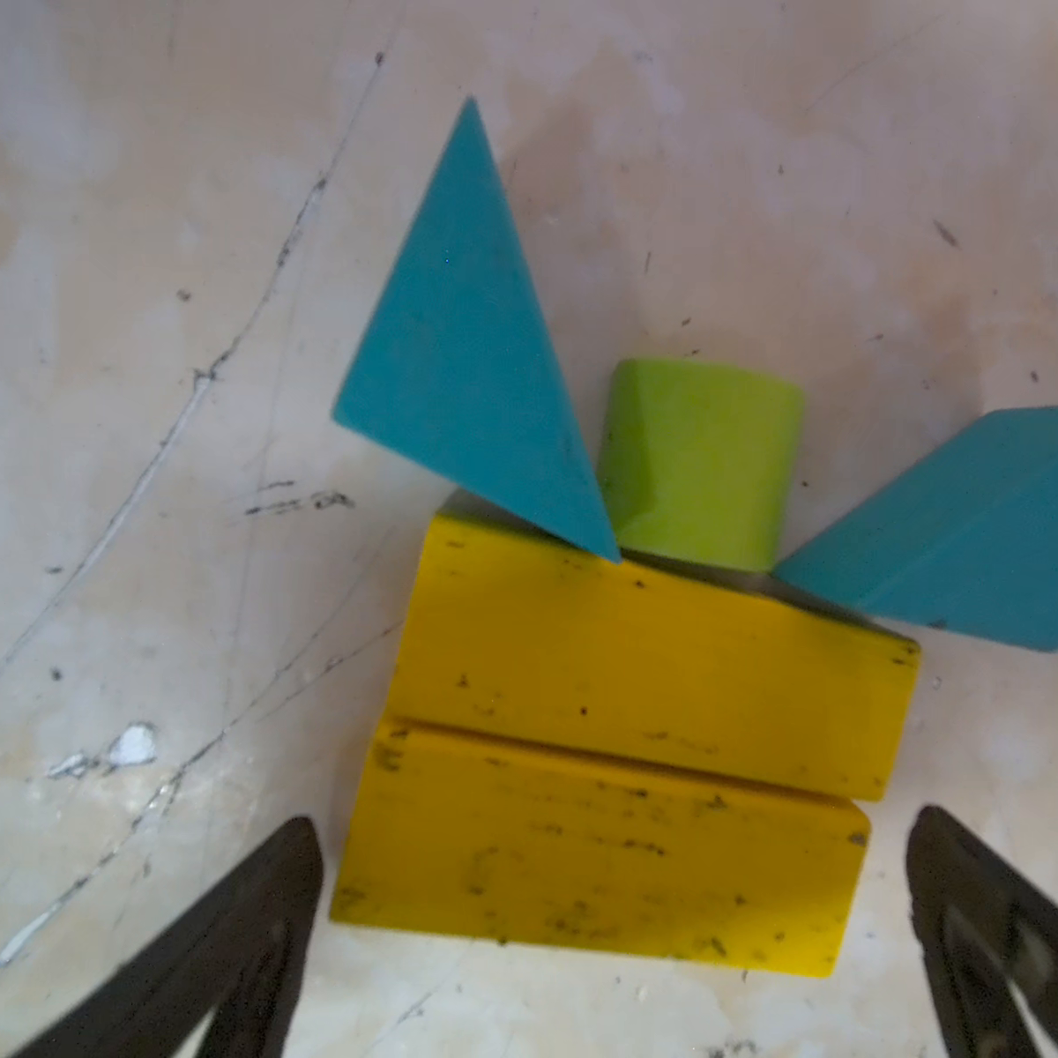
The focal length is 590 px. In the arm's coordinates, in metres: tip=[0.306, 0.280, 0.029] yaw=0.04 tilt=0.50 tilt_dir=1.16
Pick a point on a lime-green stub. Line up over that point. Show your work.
Lime-green stub: at (698, 458)
Going straight down, the gripper lands at: (600, 851)
Error right in the picture ≈ 0.014 m
Error up in the picture ≈ 0.060 m
Picture right, in the arm's axes = (cos(yaw), sin(yaw)) = (cos(0.04), sin(0.04)) = (0.999, 0.040)
Picture up, in the arm's axes = (-sin(yaw), cos(yaw)) = (-0.040, 0.999)
Move = error right × picture right + error up × picture up = 0.014 × (0.999, 0.040) + 0.060 × (-0.040, 0.999) = (0.012, 0.060) m
Goal = tip + move = (0.306, 0.280) + (0.012, 0.060) = (0.318, 0.340) m
Length of the move = √(0.012² + 0.060²) = 0.061 m
Lined up to begin with (within 0.02 m)? 0.061 ≥ 0.02, so no
